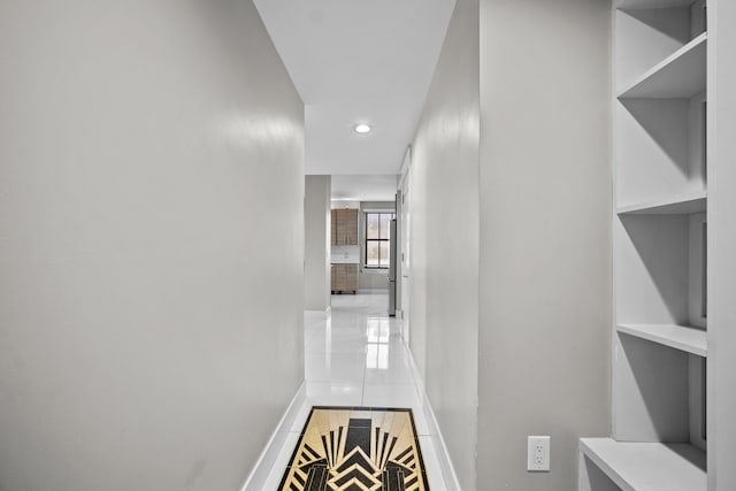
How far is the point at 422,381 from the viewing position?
3.39 metres

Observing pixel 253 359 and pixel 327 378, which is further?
pixel 327 378

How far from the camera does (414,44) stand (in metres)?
2.47

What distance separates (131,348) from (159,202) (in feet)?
1.34

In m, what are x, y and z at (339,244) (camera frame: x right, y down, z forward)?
(-0.78, -0.03, 11.53)

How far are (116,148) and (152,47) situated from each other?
353 millimetres

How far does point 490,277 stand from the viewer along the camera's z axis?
5.24ft

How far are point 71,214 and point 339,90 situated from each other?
2.61 m

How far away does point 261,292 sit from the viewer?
2.20 metres

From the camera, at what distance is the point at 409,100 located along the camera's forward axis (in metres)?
3.39

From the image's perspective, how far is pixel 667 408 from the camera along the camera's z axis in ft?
5.07

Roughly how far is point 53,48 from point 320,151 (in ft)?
14.4

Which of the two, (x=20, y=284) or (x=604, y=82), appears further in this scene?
(x=604, y=82)

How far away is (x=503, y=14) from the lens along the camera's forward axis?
5.24 ft

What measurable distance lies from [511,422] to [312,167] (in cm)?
509

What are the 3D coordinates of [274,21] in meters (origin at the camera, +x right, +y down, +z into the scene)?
(-0.50, -1.20, 2.23)

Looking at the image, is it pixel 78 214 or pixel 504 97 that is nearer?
pixel 78 214

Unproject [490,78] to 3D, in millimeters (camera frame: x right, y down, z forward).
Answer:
(467, -635, 1589)

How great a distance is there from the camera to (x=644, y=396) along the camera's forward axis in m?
1.55

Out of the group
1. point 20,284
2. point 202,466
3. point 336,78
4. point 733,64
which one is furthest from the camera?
point 336,78

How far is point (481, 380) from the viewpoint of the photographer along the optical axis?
5.23ft

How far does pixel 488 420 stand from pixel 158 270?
4.19 feet

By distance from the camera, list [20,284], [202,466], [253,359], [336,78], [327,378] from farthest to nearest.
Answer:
[327,378]
[336,78]
[253,359]
[202,466]
[20,284]
